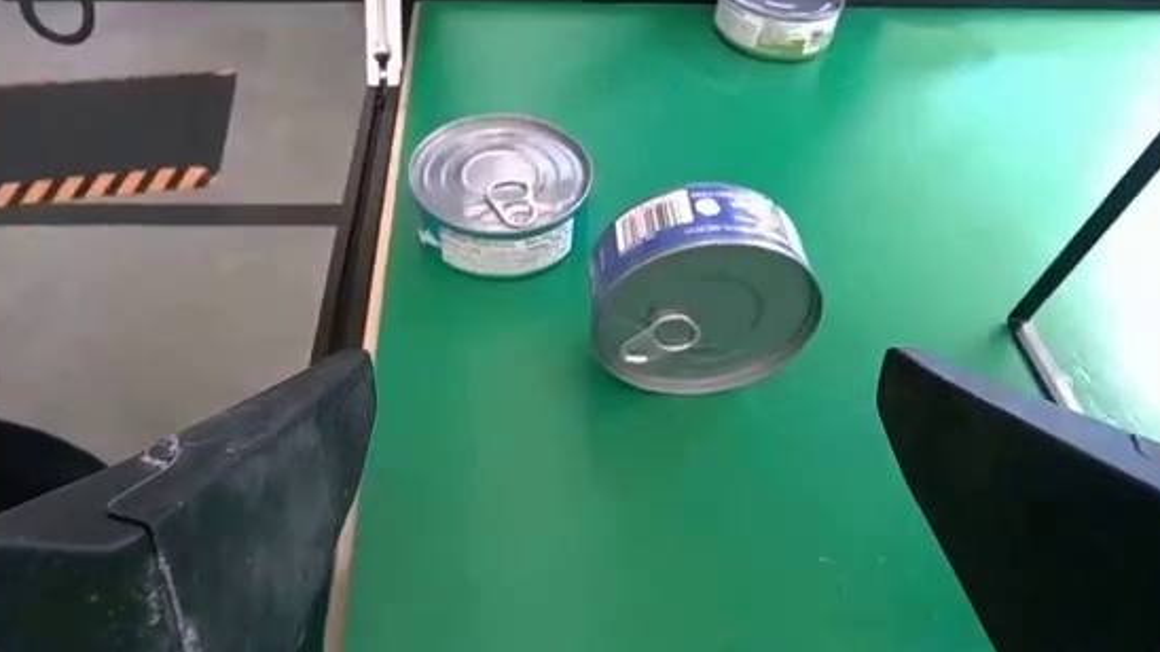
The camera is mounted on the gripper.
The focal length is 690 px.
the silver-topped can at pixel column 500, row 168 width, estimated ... 8 cm
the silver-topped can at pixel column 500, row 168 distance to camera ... 33 cm
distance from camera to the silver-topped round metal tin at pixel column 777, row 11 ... 46 cm
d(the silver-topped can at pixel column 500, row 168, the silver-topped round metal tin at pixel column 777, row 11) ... 25 cm
